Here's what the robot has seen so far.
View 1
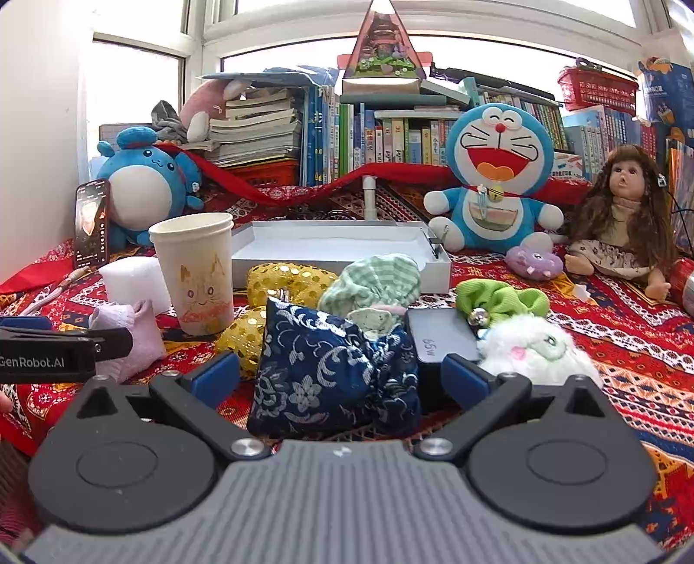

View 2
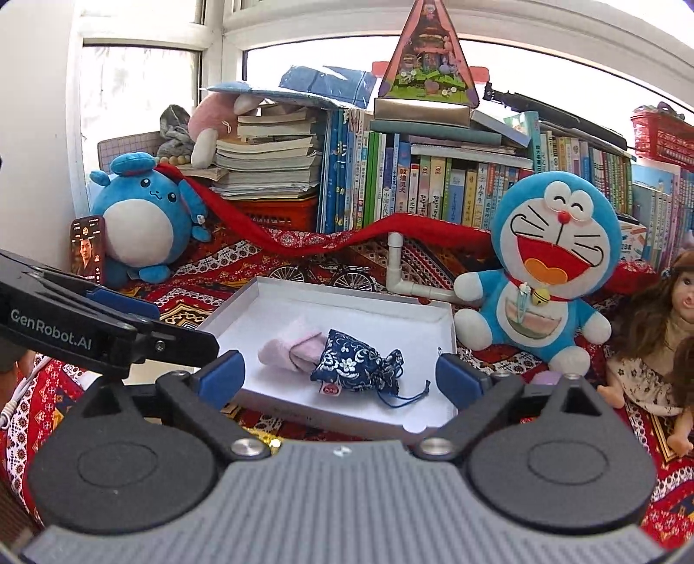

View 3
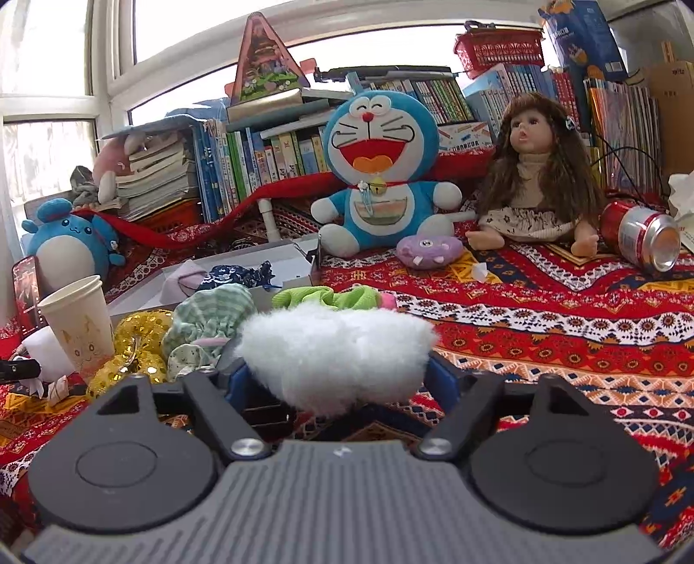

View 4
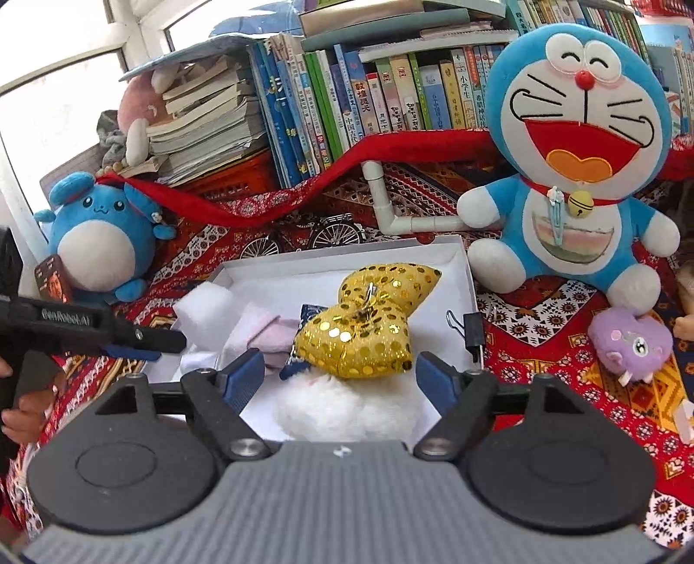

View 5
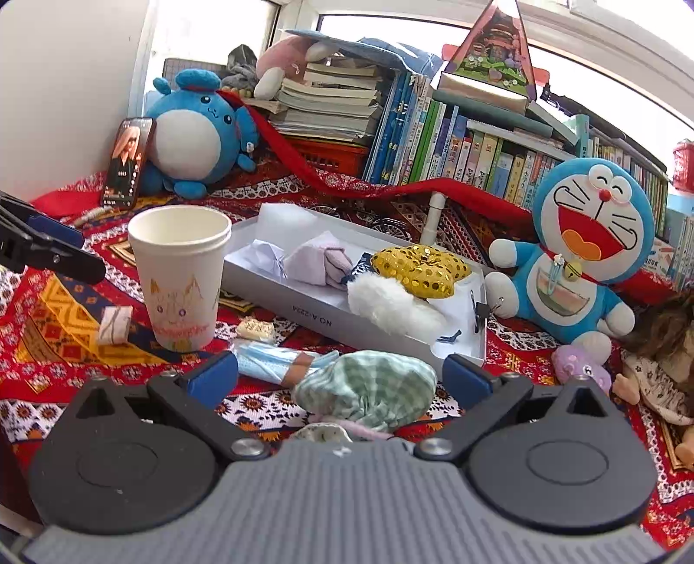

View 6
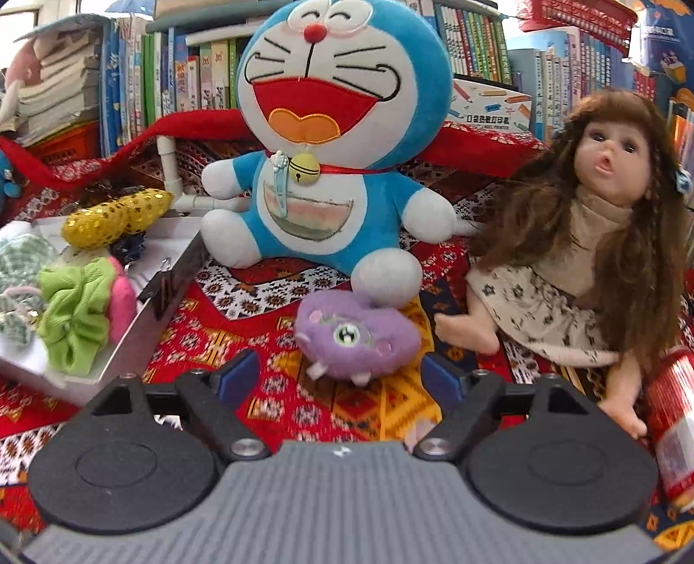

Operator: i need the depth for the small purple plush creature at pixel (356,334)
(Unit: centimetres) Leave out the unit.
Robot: 18.4
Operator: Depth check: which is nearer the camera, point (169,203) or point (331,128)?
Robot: point (331,128)
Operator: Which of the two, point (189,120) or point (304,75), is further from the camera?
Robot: point (189,120)
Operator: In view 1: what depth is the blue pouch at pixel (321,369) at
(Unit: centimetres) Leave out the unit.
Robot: 16.5
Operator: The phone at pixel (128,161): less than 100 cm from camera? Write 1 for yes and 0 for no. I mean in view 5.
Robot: 1
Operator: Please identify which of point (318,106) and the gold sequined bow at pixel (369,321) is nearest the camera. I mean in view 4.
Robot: gold sequined bow at pixel (369,321)
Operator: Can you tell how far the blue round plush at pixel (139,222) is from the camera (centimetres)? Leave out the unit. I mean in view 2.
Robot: 47.0
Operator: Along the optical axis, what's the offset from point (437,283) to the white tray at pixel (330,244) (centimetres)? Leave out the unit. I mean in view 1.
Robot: 19.3
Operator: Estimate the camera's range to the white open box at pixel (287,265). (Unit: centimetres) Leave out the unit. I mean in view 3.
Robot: 49.7
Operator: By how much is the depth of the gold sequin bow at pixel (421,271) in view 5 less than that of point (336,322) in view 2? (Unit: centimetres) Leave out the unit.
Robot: 17.6
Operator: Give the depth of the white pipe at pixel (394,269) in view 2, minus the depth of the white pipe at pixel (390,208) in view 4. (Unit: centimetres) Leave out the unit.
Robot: 11.7
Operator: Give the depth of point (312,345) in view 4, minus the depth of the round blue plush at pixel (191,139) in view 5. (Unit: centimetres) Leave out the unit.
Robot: -27.7
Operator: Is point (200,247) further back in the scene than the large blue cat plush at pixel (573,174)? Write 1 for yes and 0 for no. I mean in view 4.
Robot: 1
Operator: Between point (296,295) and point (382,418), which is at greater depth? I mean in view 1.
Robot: point (296,295)
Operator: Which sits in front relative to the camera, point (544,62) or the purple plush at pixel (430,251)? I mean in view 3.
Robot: purple plush at pixel (430,251)
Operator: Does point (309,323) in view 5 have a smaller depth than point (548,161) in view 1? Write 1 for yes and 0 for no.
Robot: 1
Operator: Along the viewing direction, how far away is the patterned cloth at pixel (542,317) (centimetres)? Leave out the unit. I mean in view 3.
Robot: 22.1
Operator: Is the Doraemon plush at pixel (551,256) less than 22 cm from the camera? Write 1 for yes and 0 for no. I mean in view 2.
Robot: 0
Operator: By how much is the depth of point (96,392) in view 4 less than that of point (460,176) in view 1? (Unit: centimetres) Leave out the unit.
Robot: 16.2
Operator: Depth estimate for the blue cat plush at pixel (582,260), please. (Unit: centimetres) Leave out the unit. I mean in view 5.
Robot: 30.3
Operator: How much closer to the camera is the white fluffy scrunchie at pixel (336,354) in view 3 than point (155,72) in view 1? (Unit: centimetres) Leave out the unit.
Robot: 52.9
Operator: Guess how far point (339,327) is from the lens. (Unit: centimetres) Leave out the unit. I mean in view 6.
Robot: 18.7
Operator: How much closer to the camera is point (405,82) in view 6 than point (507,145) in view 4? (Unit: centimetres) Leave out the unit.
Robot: 5.3
